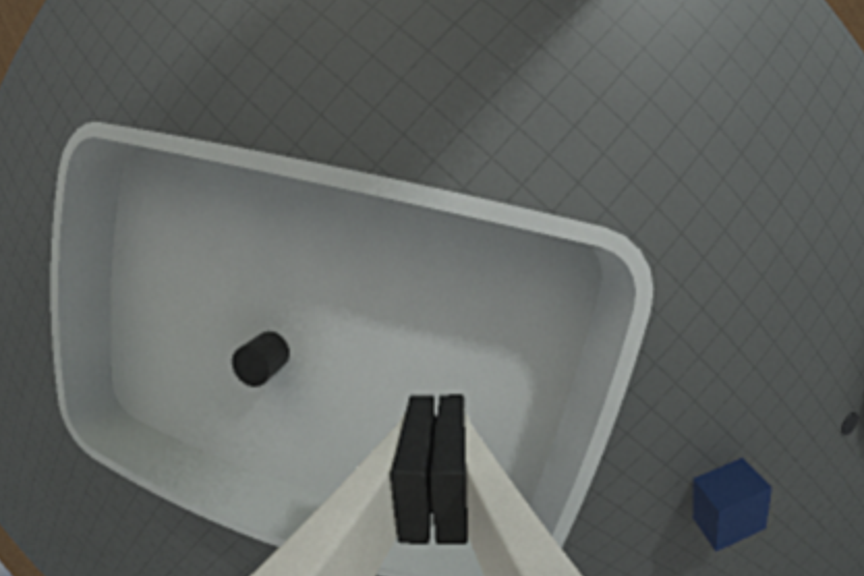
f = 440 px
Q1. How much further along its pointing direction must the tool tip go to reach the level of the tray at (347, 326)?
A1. 85 millimeters

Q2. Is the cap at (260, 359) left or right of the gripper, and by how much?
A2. left by 86 millimeters

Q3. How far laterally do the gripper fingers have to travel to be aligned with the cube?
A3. right by 158 millimeters

